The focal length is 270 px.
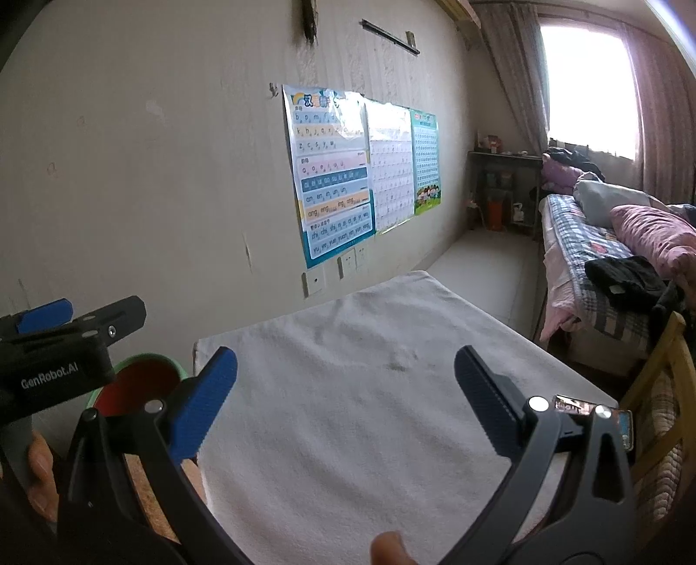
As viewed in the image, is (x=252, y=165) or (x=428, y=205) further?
(x=428, y=205)

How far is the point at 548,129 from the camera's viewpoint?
1.642 metres

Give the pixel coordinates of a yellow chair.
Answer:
(661,391)

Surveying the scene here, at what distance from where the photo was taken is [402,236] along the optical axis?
130.1cm

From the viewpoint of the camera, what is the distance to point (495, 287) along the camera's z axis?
4.412ft

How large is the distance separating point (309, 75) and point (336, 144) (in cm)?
25.9

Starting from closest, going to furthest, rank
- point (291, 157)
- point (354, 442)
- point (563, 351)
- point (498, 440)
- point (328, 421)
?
point (498, 440) < point (354, 442) < point (328, 421) < point (563, 351) < point (291, 157)

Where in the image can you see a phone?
(624, 428)

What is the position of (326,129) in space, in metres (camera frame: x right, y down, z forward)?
(-0.065, -0.467, 0.782)

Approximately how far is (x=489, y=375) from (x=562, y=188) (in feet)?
7.390

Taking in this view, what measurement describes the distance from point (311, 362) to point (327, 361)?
26 mm

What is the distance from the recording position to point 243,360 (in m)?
0.416

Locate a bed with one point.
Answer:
[578,250]

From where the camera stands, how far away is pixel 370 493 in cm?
20.8

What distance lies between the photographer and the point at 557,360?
0.316 meters

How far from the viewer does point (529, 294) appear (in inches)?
47.85

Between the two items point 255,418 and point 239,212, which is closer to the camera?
point 255,418

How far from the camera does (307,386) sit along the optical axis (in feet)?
1.194

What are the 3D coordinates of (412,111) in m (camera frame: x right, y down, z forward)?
(0.333, -0.821, 1.155)

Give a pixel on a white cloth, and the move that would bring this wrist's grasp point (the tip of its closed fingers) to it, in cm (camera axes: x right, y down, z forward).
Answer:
(357, 391), offset (1.4, 12.9, 21.8)

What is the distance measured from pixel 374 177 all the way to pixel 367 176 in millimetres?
50
